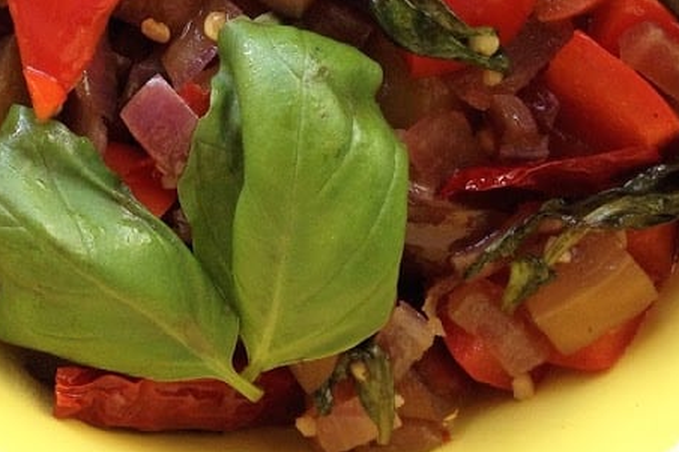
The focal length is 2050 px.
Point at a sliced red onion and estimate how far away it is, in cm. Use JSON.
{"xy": [161, 126], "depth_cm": 29.0}
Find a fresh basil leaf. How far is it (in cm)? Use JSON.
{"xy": [299, 194], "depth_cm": 26.8}
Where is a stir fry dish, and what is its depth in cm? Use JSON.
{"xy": [286, 45], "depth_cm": 27.3}
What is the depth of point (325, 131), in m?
0.268
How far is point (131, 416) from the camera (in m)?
0.298
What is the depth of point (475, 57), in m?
0.285
